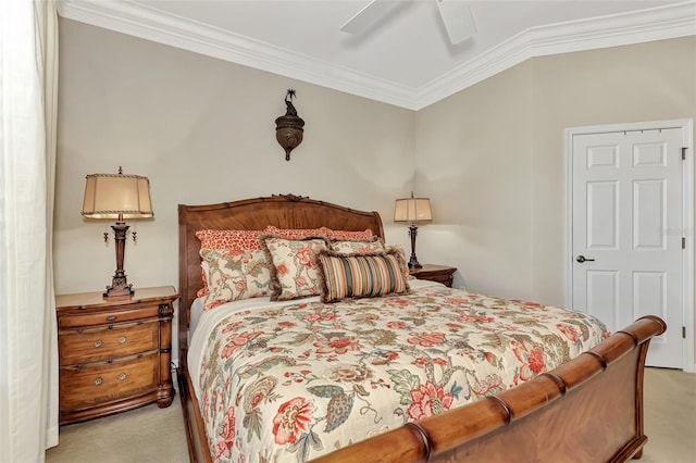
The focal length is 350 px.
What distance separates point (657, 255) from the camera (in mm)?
2977

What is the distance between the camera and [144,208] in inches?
91.2

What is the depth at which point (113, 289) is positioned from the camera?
2.33 meters

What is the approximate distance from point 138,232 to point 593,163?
395 cm

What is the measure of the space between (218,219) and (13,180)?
57.2 inches

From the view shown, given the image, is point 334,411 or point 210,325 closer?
point 334,411

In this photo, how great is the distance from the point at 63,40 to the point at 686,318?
5298mm

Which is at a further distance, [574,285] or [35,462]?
[574,285]

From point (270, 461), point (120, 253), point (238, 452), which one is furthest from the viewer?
point (120, 253)

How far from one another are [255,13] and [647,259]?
153 inches

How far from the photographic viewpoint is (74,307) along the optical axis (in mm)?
2066

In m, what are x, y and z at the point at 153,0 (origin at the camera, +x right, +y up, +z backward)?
(-1.45, 1.72, -2.59)

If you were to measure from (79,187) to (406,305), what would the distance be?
246 centimetres

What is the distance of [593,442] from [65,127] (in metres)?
3.58

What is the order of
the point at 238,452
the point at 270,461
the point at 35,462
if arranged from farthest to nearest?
the point at 35,462
the point at 238,452
the point at 270,461

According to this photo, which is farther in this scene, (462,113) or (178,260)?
(462,113)

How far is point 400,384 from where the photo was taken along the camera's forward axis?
1096mm

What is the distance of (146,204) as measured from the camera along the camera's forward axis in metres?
2.33

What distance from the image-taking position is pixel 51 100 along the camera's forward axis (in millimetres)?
1938

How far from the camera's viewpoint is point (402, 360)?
1.22 metres

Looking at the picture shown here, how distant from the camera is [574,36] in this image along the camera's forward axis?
3.09 metres

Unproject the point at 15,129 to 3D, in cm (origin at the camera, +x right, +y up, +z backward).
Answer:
(-146, 45, -152)

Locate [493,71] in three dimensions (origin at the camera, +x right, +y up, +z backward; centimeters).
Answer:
(148, 164, -354)
